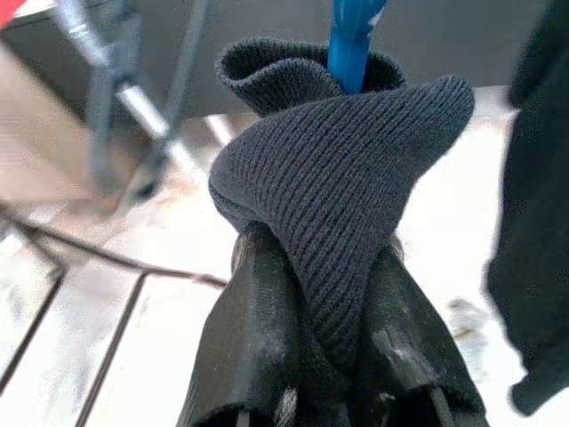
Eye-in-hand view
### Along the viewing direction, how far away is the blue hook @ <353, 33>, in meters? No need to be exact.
~0.07m

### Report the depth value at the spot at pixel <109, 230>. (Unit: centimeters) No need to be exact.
~106cm

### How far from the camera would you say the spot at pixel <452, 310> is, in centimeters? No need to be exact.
~70cm

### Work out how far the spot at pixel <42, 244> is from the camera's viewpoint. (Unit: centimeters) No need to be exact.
~74cm

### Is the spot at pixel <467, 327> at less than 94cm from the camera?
Yes

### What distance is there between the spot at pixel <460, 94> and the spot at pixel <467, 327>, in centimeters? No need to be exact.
~72cm

